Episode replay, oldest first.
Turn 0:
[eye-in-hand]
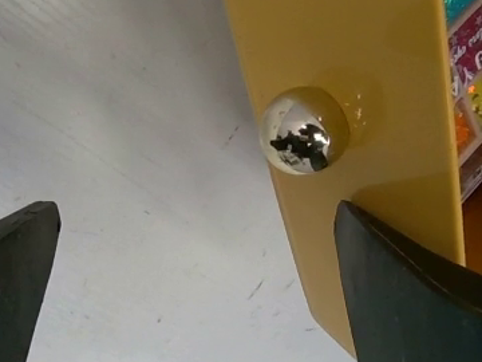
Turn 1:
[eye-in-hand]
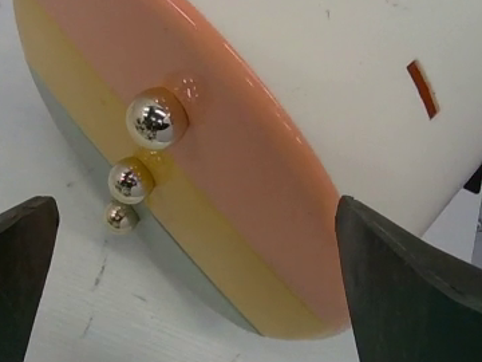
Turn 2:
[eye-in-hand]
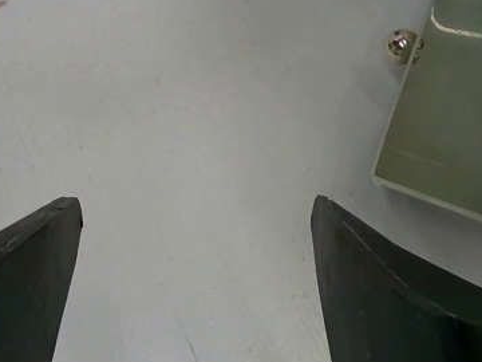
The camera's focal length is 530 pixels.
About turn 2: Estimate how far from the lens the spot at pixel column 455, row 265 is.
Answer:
347 mm.
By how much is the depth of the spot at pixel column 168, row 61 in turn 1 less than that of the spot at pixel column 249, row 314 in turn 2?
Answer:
158 mm.
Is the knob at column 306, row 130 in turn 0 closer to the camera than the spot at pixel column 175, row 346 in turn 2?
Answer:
Yes.
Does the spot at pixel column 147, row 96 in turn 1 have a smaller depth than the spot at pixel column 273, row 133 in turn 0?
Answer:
No.
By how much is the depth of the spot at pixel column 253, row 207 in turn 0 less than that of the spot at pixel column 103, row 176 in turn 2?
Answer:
76 mm.
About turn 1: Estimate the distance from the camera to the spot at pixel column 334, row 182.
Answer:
183 mm.
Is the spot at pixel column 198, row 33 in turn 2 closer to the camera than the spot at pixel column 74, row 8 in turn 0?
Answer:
No.
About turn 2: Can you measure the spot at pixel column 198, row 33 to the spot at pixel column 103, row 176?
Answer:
141 mm.
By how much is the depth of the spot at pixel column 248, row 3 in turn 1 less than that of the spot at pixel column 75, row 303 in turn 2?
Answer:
187 mm.
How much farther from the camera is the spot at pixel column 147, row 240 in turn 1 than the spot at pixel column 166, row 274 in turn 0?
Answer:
90 mm.
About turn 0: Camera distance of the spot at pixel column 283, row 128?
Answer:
130 mm.
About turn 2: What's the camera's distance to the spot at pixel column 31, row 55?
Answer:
431 mm.
